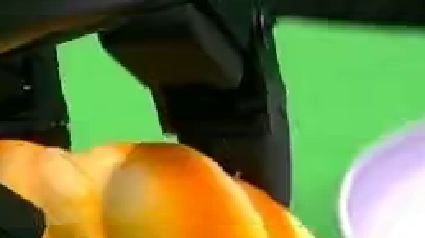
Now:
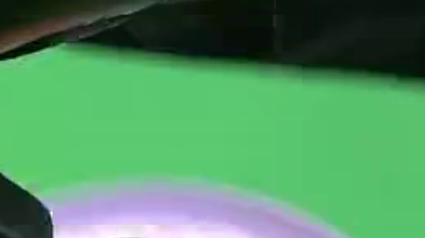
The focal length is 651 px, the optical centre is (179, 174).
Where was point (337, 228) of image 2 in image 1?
out of view
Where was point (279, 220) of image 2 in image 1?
out of view
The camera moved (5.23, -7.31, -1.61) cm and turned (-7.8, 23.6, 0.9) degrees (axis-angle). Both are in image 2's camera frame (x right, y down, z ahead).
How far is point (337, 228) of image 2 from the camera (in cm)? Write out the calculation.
Match in image 1: out of view, so can't triangulate
Depth by eye: about 35.1 cm
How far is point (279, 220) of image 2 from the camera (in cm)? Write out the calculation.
Match in image 1: out of view, so can't triangulate
Depth by eye: about 30.6 cm
